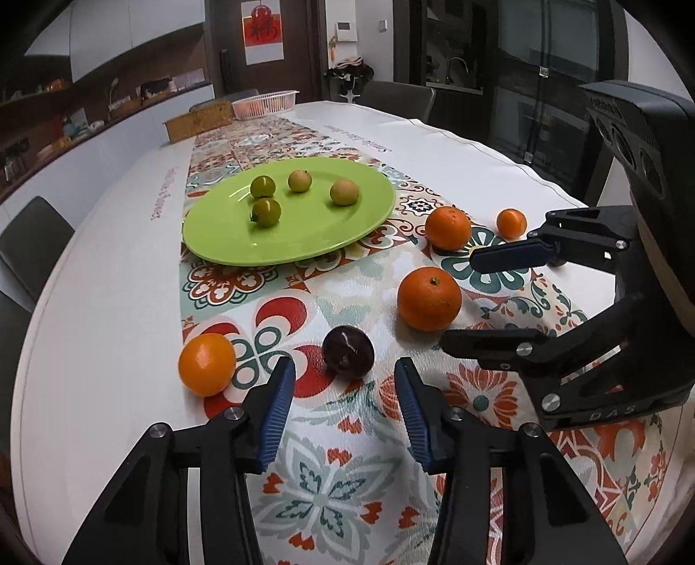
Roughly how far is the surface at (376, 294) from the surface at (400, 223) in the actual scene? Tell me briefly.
Straight line: 9.5 cm.

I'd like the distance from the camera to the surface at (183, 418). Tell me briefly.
The depth is 12.5 cm.

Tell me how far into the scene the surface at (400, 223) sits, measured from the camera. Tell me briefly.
I'd say 24.4 cm.

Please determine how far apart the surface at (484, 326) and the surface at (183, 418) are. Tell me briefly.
My estimate is 20.1 cm.

